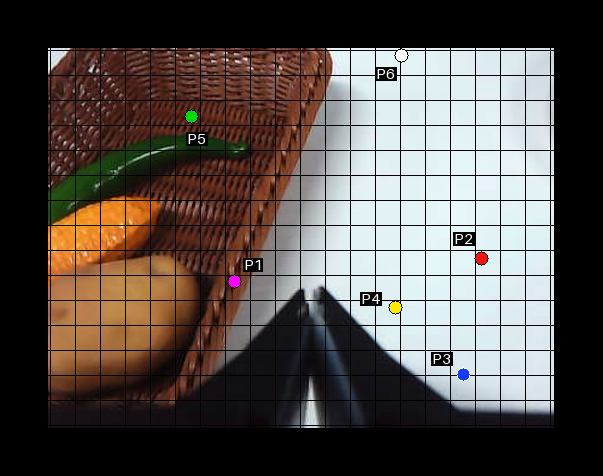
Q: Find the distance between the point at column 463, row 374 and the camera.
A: About 31.2 cm
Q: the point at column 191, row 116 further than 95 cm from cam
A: No
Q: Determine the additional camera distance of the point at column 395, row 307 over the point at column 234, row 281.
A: About 5.3 cm
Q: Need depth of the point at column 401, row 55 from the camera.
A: About 46.7 cm
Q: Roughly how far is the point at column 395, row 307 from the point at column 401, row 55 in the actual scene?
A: About 24.2 cm
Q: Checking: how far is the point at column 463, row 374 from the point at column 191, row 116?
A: About 27.5 cm
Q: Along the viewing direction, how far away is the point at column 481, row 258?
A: About 34.9 cm
